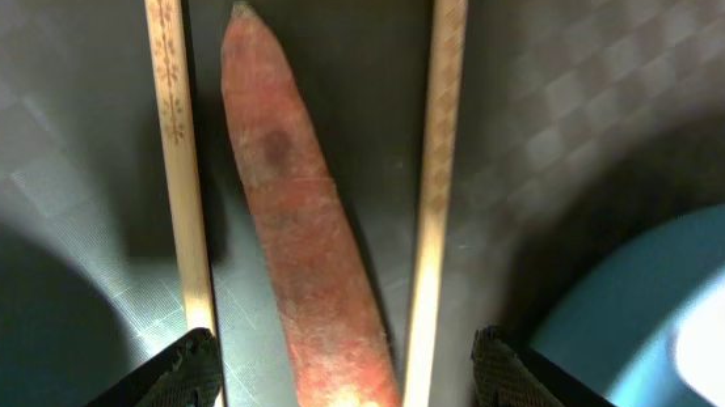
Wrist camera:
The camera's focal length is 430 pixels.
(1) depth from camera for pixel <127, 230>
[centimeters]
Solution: 10.2
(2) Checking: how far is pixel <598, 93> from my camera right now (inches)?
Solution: 5.5
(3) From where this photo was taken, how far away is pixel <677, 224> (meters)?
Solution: 0.135
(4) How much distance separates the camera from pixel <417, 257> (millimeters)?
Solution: 129
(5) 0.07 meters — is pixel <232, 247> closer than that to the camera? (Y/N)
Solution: N
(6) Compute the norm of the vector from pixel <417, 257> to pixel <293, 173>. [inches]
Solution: 2.1
